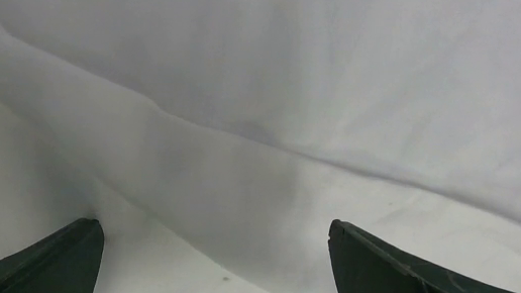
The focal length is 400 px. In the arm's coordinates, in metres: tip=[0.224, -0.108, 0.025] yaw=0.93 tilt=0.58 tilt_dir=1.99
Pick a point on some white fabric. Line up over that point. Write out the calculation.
White fabric: pixel (218, 96)
Spot straight below the gripper: (205, 216)
Offset right in the image ≈ 0.006 m
Offset up in the image ≈ 0.047 m
Image right, in the arm's axes = (cos(yaw), sin(yaw)) = (cos(0.93), sin(0.93)) = (0.598, 0.802)
Image up, in the arm's axes = (-sin(yaw), cos(yaw)) = (-0.802, 0.598)
Move = offset right · image right + offset up · image up = 0.006 · (0.598, 0.802) + 0.047 · (-0.802, 0.598) = (-0.034, 0.033) m
New position = tip + move = (0.224, -0.108) + (-0.034, 0.033) = (0.190, -0.075) m
Length of the move = √((-0.034)² + 0.033²) = 0.047 m
Lined up already (within 0.02 m)? 0.047 ≥ 0.02, so no
